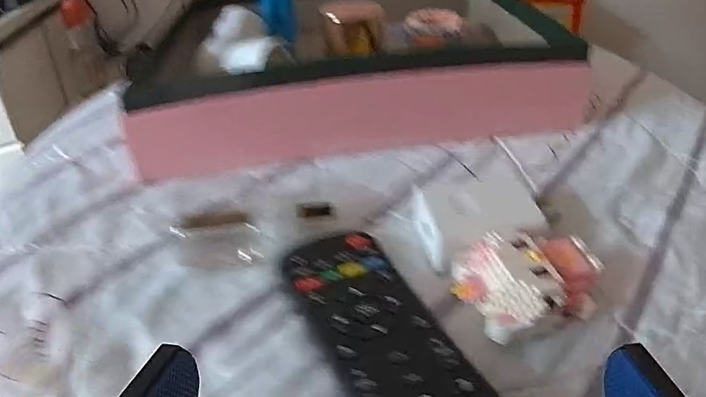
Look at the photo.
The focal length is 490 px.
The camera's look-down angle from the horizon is 36 degrees.
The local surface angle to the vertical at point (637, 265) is 90 degrees.
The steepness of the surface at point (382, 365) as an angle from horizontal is 7 degrees.
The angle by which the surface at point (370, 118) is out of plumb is 1 degree.
